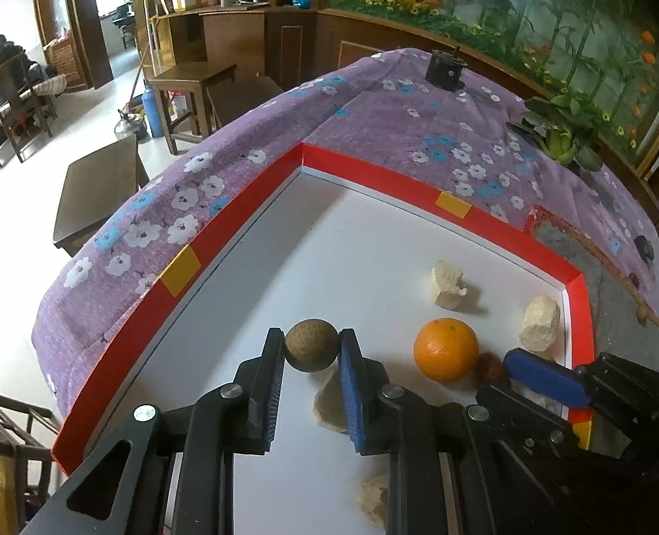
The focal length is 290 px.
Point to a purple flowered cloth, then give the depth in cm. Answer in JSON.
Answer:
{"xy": [406, 121], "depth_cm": 30.3}

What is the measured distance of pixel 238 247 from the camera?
6.74 inches

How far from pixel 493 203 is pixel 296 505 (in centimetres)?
28.8

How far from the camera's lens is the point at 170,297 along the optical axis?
131mm

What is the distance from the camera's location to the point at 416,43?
92.5 centimetres

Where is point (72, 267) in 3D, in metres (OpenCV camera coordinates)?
(-0.182, -0.001, 0.142)

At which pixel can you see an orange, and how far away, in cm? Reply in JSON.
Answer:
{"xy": [446, 349], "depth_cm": 11.8}

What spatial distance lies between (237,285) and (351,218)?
0.09 metres

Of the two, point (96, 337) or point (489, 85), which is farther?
point (489, 85)

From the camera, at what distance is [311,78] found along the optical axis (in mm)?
1277

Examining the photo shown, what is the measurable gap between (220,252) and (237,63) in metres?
1.52

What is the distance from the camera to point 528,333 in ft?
0.48

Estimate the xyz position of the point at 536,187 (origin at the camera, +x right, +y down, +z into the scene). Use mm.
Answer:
(258, -99, 276)

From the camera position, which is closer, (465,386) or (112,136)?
(465,386)

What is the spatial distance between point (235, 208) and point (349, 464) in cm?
15.3

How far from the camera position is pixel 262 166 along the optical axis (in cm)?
22.6

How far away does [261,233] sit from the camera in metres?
0.18

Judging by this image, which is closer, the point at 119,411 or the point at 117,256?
the point at 119,411

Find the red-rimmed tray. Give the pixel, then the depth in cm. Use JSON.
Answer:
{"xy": [230, 228], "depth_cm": 16.4}

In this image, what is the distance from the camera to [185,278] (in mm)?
139

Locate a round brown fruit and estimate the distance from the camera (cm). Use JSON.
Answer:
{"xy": [311, 351], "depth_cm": 10.5}
